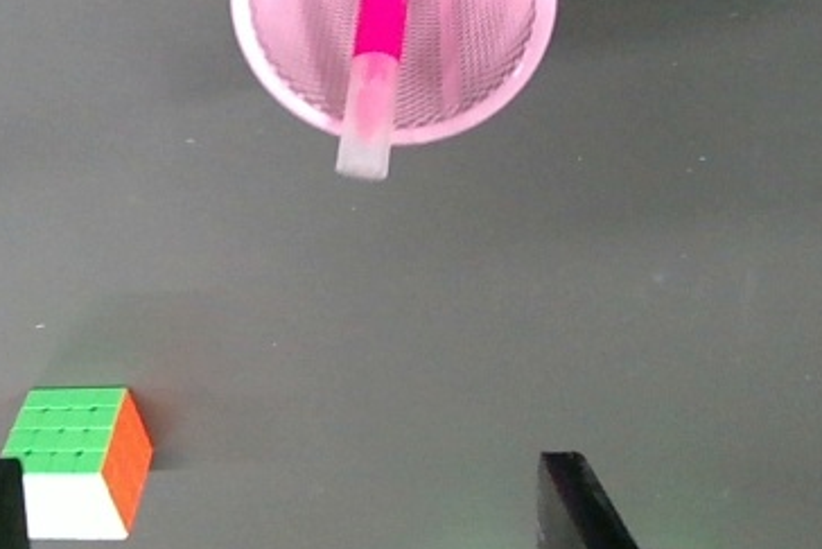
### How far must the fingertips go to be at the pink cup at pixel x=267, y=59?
Approximately 0.137 metres.

